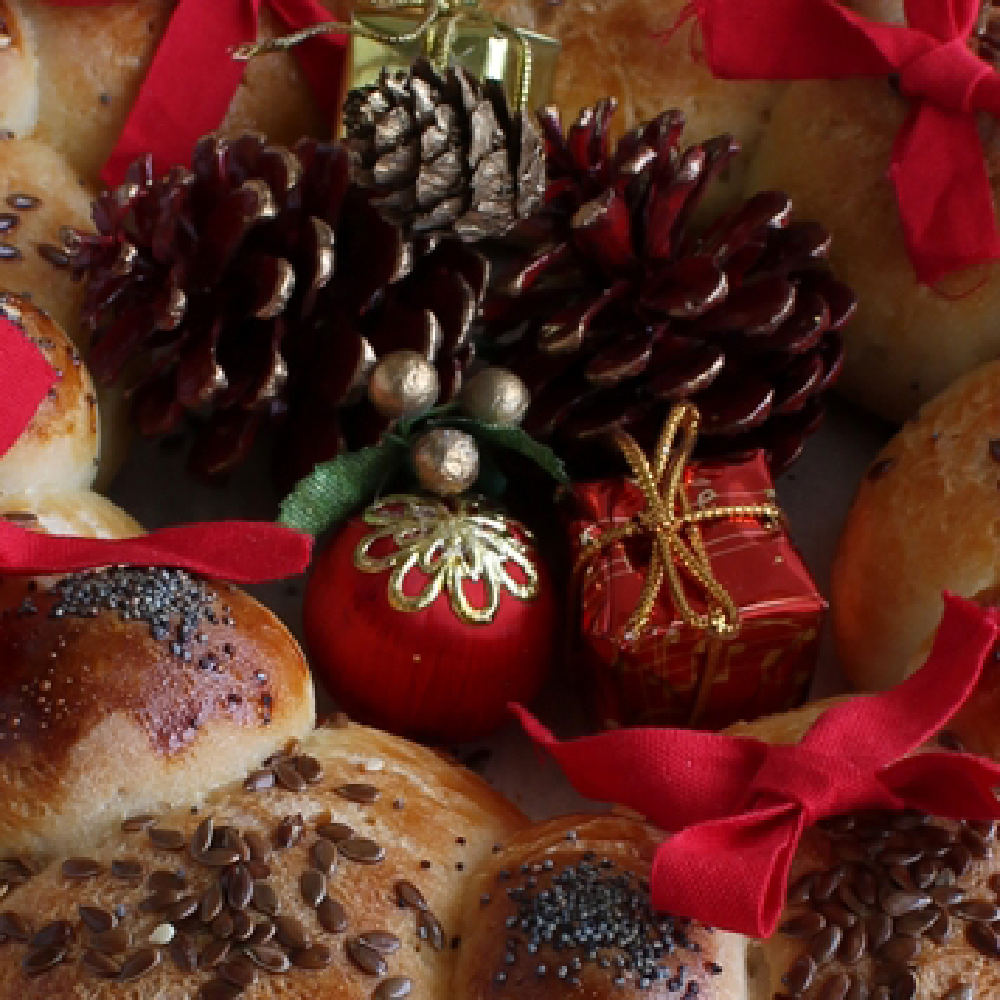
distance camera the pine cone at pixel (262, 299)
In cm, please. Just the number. 49.3
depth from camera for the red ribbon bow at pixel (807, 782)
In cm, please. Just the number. 44.4
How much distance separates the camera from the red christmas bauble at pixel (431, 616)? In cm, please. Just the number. 48.1
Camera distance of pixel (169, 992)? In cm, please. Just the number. 43.7
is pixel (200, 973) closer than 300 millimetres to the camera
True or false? false
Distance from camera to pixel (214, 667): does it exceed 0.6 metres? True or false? false
